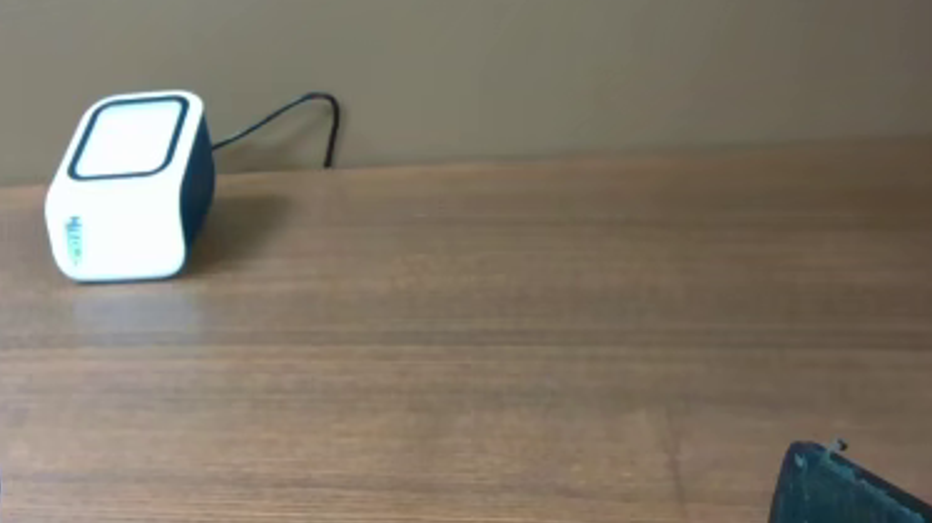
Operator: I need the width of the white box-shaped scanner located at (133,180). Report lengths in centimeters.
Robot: Looks like 10.4 centimeters.
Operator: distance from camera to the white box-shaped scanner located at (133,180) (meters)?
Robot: Roughly 0.504 meters from the viewpoint.
